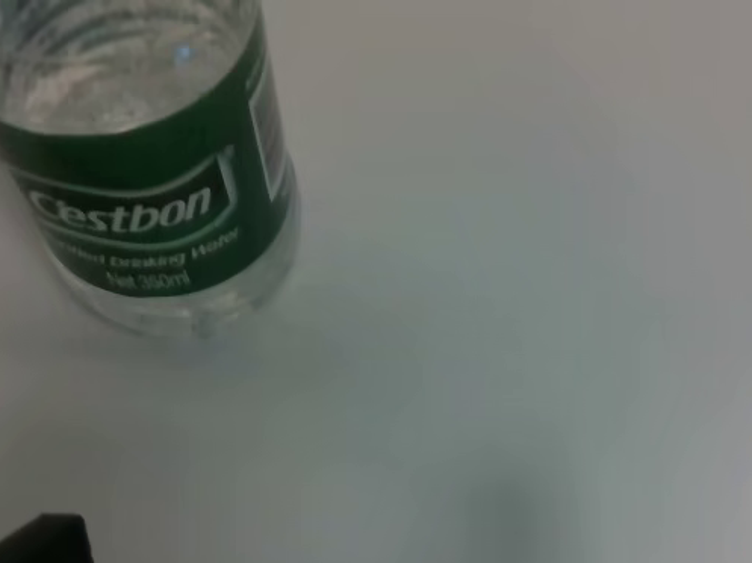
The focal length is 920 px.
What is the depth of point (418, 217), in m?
0.24
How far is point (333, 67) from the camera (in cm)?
25.9
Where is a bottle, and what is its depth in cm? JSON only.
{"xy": [146, 168], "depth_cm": 15.6}
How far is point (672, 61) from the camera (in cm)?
27.5
